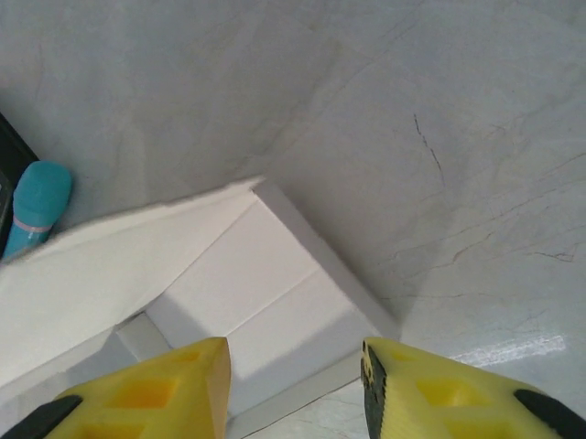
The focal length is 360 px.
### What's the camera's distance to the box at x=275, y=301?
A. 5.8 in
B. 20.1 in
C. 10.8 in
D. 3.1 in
C.

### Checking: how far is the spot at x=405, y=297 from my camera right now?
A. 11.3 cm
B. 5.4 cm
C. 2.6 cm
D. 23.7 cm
D.

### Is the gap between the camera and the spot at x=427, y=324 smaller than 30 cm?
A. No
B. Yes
B.

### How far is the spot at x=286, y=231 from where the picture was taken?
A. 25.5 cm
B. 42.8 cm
A.

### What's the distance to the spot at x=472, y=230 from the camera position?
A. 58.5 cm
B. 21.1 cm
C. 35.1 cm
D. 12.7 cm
B.

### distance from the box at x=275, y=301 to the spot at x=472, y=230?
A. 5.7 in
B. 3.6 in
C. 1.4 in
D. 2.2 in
A.

